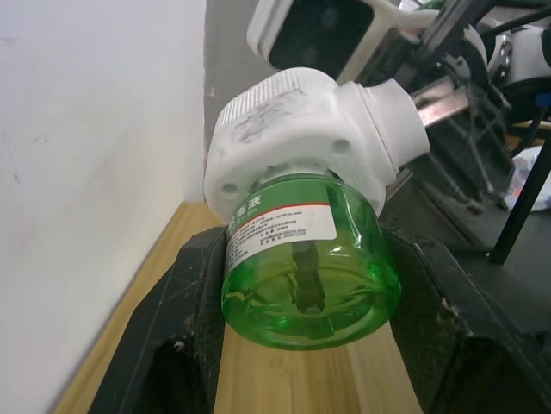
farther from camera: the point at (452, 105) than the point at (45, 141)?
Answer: no
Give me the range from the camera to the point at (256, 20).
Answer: 13.9cm
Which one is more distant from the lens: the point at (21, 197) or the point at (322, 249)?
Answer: the point at (21, 197)
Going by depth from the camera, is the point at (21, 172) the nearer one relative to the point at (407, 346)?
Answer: no
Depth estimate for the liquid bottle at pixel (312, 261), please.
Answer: 6.7cm
